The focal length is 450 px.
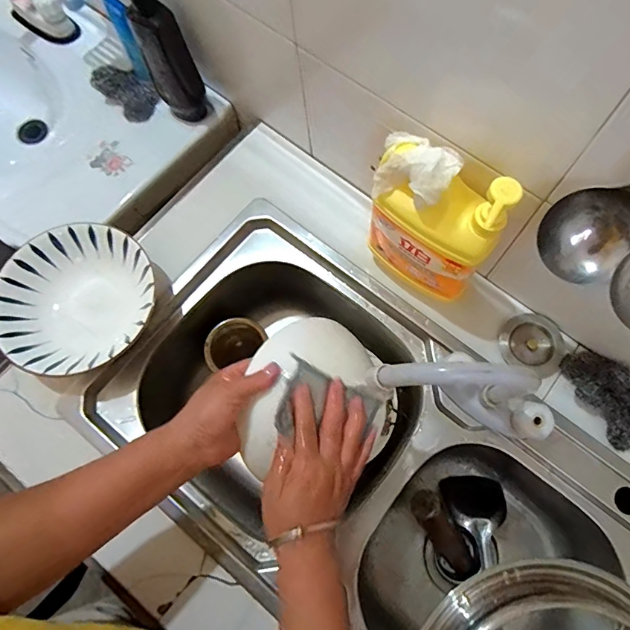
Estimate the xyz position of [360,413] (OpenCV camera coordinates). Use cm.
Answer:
(4.6, 9.8, 44.3)

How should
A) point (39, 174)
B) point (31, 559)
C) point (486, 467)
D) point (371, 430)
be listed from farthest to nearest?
point (39, 174), point (486, 467), point (371, 430), point (31, 559)

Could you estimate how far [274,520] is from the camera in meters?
0.399

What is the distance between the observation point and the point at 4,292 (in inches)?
24.35

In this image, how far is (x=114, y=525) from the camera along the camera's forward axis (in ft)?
1.307

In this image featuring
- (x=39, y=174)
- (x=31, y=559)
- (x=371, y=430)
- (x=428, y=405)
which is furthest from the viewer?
(x=39, y=174)

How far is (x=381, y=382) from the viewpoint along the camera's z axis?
1.235ft

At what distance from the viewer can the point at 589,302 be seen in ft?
1.836

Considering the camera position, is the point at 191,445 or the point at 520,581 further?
the point at 520,581

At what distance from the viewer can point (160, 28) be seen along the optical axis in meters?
0.627

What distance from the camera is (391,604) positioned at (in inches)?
25.62

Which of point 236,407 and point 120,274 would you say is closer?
point 236,407

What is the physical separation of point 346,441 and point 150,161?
0.582 metres

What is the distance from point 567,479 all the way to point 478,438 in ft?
0.390

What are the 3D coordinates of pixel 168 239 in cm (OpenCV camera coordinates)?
(-22.5, -11.7, 71.2)

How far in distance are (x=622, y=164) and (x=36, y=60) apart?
3.381 feet

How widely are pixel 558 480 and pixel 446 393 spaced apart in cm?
18.3

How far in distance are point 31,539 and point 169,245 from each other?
0.450m

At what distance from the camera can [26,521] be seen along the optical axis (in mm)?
363

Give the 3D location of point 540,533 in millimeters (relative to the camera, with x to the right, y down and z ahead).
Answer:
(334, 323, 638)

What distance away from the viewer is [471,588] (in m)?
0.498

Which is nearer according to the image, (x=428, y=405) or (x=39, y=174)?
(x=428, y=405)

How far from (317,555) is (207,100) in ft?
2.271
